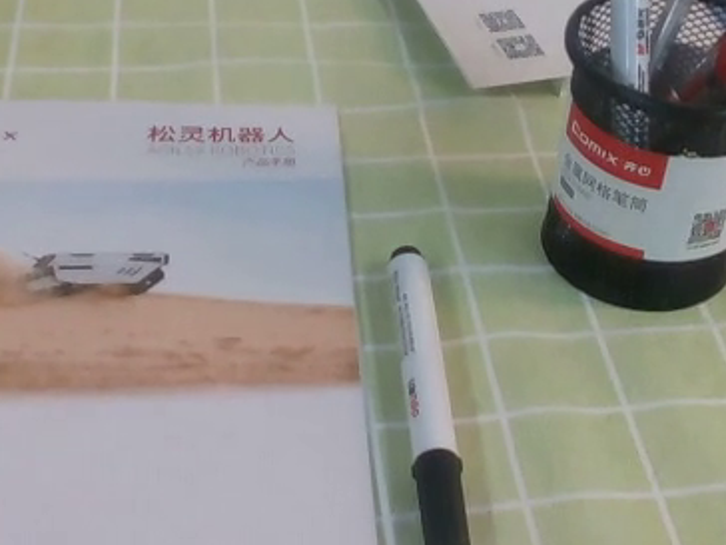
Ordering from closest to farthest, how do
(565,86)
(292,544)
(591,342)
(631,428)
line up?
(292,544), (631,428), (591,342), (565,86)

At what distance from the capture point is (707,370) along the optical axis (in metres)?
0.458

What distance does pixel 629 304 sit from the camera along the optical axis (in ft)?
1.579

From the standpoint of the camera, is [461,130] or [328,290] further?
[461,130]

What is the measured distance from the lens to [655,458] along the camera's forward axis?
1.395ft

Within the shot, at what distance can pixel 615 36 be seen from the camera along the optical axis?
1.514 feet

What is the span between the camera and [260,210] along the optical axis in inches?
20.50

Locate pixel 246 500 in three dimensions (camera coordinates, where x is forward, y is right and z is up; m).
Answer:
(0.407, -0.039, -0.076)

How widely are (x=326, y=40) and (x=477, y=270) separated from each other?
189mm

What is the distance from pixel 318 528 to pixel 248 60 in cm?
28.8

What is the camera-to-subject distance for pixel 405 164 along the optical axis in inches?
21.70

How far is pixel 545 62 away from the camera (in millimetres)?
588

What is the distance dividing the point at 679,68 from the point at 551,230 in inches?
3.25

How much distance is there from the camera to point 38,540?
1.289ft

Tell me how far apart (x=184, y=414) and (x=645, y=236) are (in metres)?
0.185

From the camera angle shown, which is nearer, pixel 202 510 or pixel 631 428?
pixel 202 510

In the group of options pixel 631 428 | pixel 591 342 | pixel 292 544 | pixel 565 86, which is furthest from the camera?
pixel 565 86

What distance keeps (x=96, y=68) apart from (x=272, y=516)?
284mm

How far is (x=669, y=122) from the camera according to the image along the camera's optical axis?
42.5cm

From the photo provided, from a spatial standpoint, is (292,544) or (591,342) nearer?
(292,544)

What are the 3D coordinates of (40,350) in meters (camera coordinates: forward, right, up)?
(0.454, -0.118, -0.029)

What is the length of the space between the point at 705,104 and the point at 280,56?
0.257 meters

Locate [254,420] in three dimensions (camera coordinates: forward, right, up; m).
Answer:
(0.432, -0.039, -0.053)
